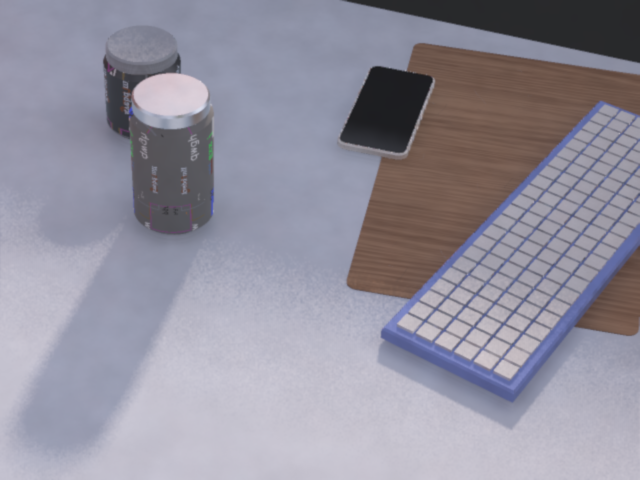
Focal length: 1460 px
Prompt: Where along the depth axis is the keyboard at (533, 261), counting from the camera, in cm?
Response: Maybe 133 cm.

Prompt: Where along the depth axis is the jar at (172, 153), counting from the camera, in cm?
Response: Maybe 129 cm.

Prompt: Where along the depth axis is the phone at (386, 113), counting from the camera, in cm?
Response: Maybe 151 cm.

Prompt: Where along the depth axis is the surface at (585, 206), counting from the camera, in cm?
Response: Maybe 139 cm.

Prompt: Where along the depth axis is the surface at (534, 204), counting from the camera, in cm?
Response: Maybe 140 cm.

